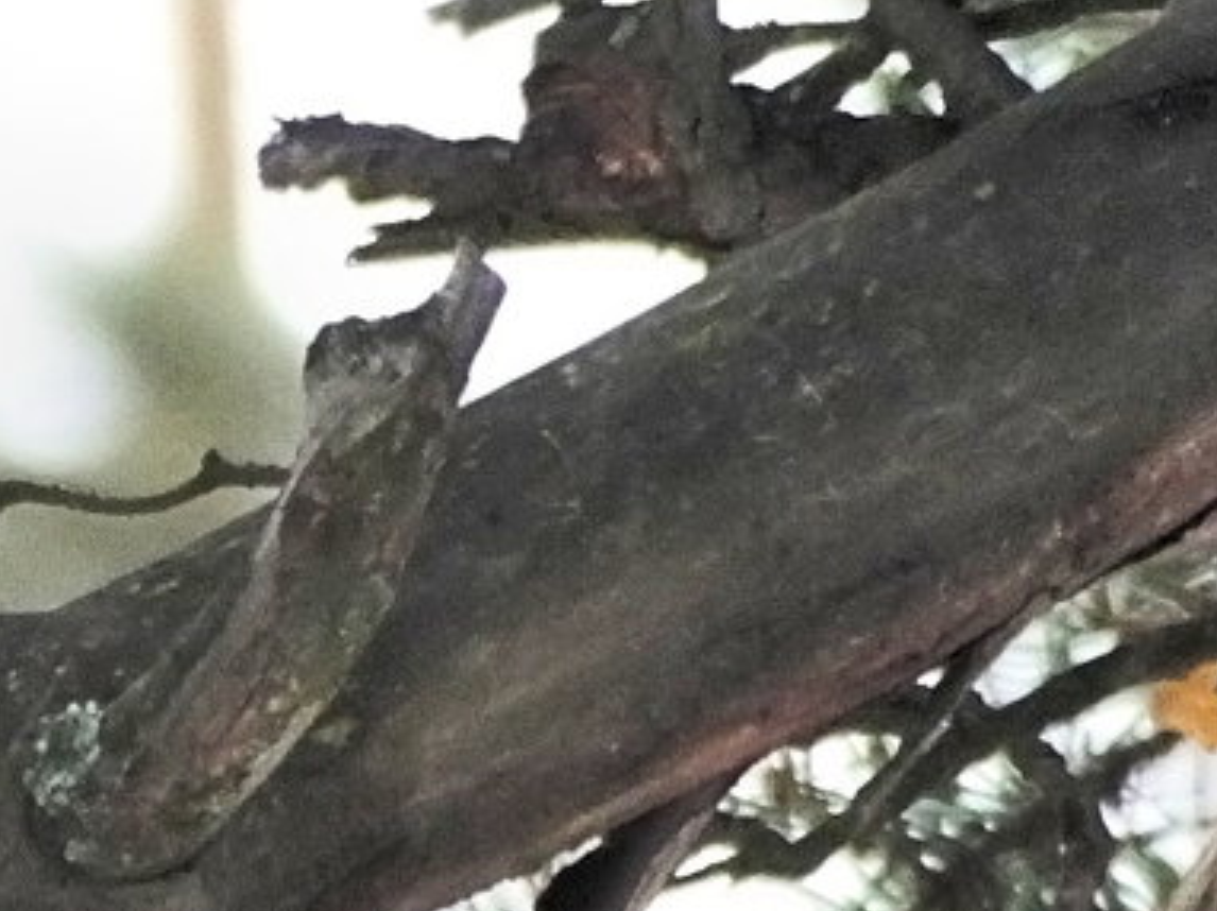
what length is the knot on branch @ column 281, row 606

91 millimeters

